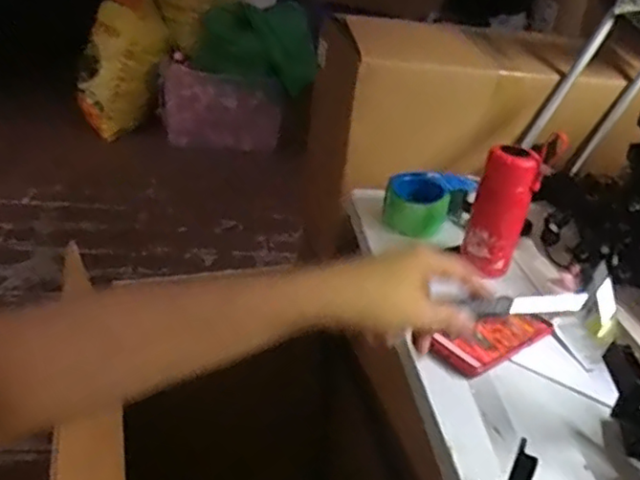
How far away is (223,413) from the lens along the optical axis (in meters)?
1.073

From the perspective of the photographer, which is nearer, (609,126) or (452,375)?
(452,375)

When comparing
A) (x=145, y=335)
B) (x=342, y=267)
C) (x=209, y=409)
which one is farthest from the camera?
(x=209, y=409)

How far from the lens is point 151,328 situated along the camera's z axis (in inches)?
14.88

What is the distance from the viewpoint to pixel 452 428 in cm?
62.9

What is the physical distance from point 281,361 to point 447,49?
0.727 meters

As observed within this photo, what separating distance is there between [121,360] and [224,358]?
6.6 centimetres

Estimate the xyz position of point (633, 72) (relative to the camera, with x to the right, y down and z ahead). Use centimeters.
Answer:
(57.4, -30.7, 116.8)

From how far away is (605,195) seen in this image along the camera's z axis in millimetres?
1053

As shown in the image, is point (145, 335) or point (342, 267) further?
point (342, 267)

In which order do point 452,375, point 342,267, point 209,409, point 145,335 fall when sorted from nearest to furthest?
point 145,335 < point 342,267 < point 452,375 < point 209,409

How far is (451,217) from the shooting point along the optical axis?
1017 millimetres

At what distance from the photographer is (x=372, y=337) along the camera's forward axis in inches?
17.28

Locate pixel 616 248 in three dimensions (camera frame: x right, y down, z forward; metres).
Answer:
(0.435, 0.012, 0.937)

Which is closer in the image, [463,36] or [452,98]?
[452,98]

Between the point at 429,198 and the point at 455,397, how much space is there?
1.371ft

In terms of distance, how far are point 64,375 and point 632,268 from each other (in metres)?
0.815

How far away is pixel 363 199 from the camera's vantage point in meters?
1.054

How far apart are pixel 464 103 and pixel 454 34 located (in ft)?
0.927

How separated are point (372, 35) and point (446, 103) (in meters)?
0.244

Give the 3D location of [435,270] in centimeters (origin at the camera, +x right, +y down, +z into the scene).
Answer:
(8.3, 2.2, 45.8)

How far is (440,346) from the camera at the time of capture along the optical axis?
71.3 cm

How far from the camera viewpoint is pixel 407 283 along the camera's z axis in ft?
1.456
